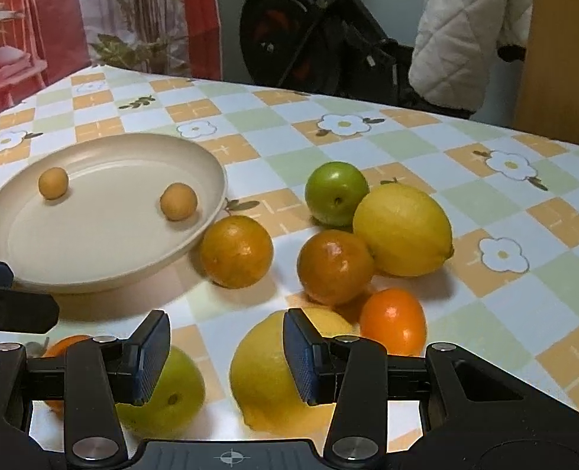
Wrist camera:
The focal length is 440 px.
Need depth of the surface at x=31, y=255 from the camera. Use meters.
0.288 m.
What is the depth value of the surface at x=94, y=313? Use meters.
0.259 m.
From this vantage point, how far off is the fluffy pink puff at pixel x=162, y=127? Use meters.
No fluffy pink puff in view.
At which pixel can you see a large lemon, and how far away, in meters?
x=277, y=379, 0.177 m
